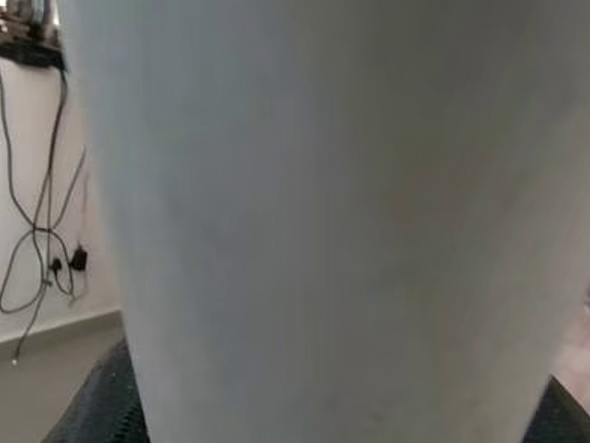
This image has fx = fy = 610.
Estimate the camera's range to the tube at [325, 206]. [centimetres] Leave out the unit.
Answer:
4.5
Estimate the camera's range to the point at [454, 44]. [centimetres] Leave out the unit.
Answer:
4.0
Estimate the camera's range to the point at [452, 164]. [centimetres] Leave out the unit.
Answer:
4.4
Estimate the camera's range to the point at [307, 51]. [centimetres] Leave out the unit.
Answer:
4.1
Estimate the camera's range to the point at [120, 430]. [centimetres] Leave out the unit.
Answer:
6.1
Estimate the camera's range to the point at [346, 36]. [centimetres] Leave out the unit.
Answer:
4.0
